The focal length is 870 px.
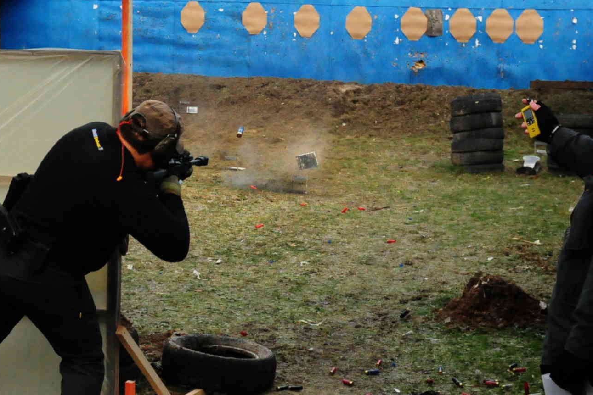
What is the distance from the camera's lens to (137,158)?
4623mm

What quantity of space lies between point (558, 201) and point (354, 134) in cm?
683

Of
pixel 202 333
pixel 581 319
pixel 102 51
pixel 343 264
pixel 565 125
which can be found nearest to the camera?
pixel 581 319

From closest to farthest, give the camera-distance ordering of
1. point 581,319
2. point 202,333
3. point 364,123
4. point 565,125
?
1. point 581,319
2. point 202,333
3. point 565,125
4. point 364,123

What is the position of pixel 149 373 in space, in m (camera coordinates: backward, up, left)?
(-5.44, -1.11, 0.92)

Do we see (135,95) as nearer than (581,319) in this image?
No

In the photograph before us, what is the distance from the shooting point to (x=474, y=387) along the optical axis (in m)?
6.32

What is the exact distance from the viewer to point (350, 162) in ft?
54.9

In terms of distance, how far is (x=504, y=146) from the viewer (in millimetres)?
18719

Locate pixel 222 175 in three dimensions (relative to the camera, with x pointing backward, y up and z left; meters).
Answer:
(-15.32, 0.40, 1.31)

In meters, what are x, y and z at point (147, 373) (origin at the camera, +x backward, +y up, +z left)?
(-5.42, -1.11, 0.94)

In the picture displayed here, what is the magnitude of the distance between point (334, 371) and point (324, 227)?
16.5 feet

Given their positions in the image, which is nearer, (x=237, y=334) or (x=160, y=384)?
(x=160, y=384)

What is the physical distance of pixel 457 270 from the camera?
9.58 meters

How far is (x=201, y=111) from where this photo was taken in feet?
70.3

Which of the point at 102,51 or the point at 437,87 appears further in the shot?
the point at 437,87

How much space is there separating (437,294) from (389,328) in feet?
3.90

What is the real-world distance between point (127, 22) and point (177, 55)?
55.4 feet

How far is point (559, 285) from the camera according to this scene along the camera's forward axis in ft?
11.3

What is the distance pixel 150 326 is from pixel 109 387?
238 centimetres

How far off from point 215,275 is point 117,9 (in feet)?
51.5

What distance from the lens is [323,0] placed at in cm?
2262

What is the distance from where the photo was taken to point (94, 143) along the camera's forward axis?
4570mm
